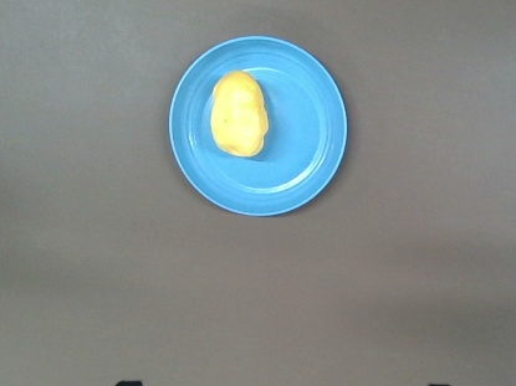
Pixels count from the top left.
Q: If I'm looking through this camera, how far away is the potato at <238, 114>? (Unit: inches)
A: Roughly 20.1 in
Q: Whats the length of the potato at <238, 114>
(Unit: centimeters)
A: Roughly 8.9 cm
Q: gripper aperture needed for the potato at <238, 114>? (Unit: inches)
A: Roughly 2.3 in
